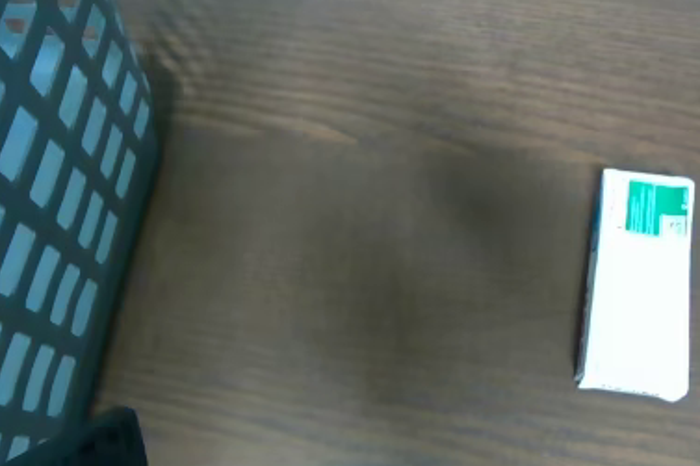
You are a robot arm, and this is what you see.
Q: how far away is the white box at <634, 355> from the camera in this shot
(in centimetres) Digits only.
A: 30.2
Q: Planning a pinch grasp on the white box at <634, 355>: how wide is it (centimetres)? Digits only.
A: 5.1
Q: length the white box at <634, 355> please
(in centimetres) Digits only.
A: 12.1
